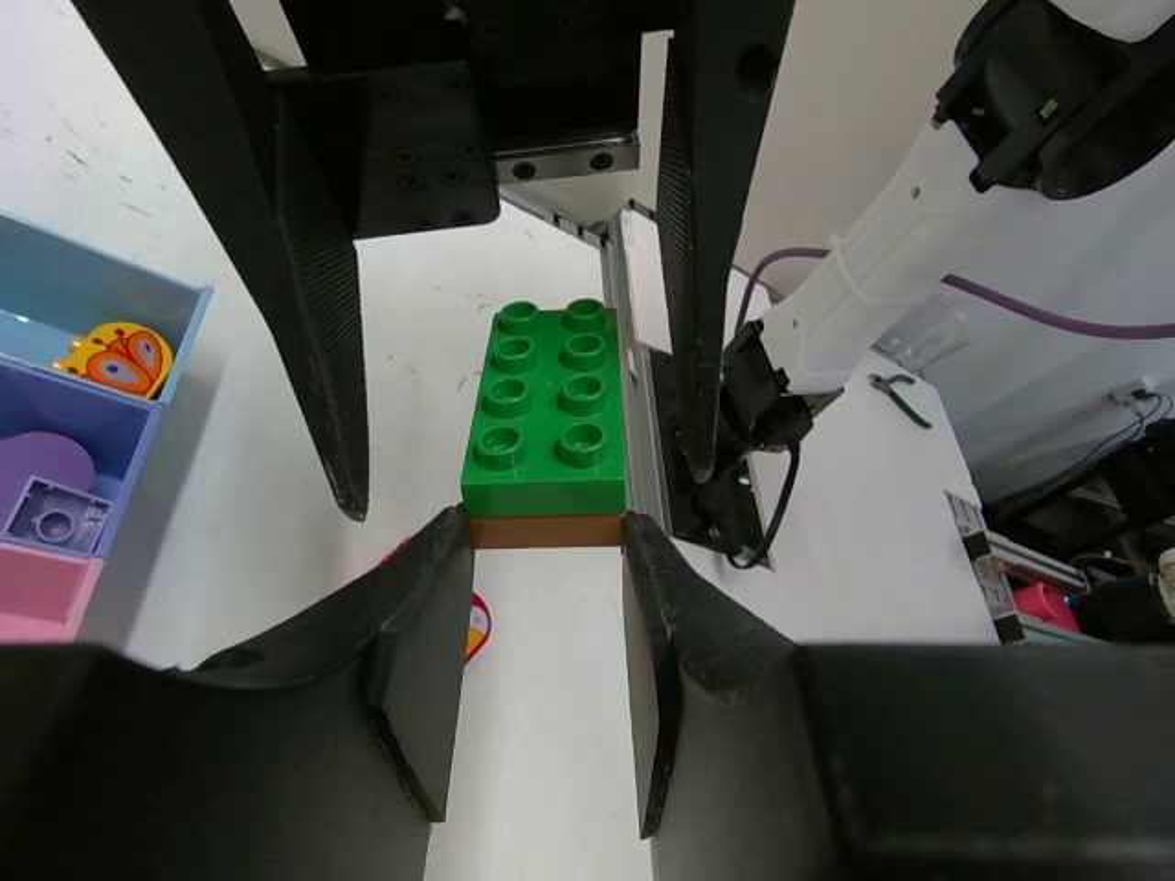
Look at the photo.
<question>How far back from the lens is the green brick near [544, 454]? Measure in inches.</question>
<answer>5.5 in</answer>
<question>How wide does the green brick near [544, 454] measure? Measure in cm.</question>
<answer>3.1 cm</answer>
